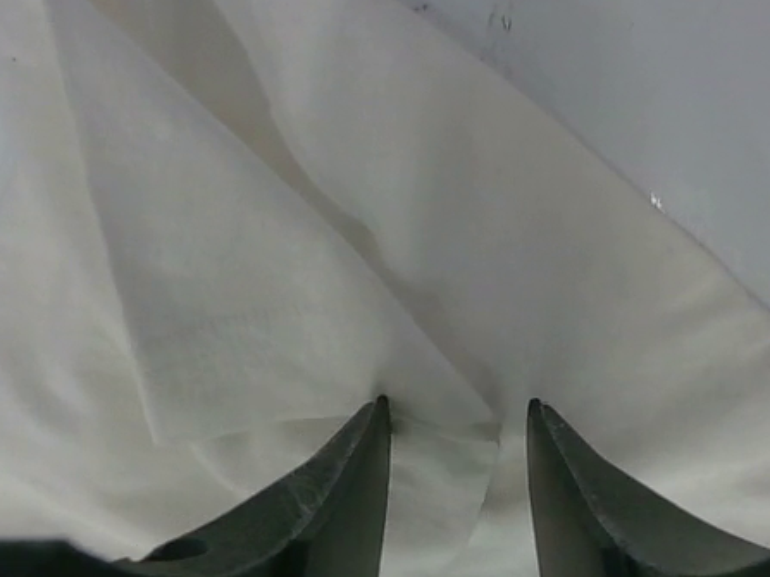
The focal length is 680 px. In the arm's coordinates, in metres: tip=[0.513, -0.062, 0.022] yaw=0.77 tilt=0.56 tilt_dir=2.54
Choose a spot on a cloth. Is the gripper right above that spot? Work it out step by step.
Cloth: at (283, 209)
Where the gripper would land: (459, 411)
Offset right in the image ≈ -0.036 m
Offset up in the image ≈ 0.046 m
Image right, in the arm's axes = (cos(yaw), sin(yaw)) = (cos(0.77), sin(0.77)) = (0.718, 0.696)
Image up, in the arm's axes = (-sin(yaw), cos(yaw)) = (-0.696, 0.718)
Move = offset right · image right + offset up · image up = -0.036 · (0.718, 0.696) + 0.046 · (-0.696, 0.718) = (-0.058, 0.008) m
New position = tip + move = (0.513, -0.062) + (-0.058, 0.008) = (0.455, -0.054) m
Length of the move = √((-0.058)² + 0.008²) = 0.059 m
Lined up (within 0.02 m)? 0.059 ≥ 0.02, so no
